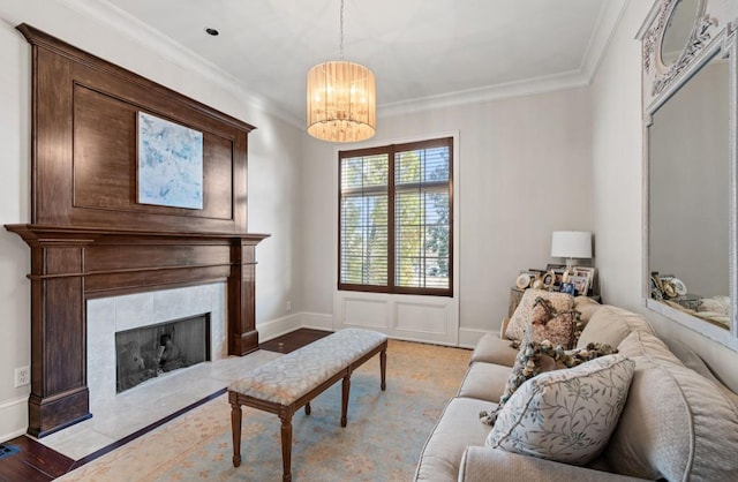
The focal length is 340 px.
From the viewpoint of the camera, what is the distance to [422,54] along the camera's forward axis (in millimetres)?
3357

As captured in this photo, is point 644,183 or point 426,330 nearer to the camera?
point 644,183

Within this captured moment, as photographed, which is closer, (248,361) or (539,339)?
(539,339)

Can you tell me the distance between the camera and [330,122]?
252cm

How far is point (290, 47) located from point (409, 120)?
1.86 m

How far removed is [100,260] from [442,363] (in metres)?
3.22

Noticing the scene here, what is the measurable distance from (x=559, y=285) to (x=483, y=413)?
7.44ft

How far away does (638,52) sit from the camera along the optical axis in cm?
216

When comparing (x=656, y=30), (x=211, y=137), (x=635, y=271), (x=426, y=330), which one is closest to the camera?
(x=656, y=30)

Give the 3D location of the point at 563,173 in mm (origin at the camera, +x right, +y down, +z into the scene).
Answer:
(2148, -746, 3801)

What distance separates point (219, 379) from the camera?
3195 mm

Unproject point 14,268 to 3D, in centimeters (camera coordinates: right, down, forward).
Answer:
(-231, 18, 224)

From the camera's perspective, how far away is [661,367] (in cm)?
110

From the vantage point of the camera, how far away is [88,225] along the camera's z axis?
2609 millimetres

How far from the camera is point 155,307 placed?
3131mm

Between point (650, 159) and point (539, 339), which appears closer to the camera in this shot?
point (650, 159)

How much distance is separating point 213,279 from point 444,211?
2817 mm

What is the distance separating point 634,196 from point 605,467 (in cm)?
175

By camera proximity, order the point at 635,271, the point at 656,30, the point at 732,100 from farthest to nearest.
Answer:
the point at 635,271 > the point at 656,30 > the point at 732,100

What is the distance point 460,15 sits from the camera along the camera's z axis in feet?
9.04

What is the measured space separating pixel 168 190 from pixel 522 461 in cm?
338

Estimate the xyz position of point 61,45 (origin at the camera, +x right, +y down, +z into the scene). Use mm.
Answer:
(-2168, -1379, 2426)

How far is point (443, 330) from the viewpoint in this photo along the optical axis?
432 cm
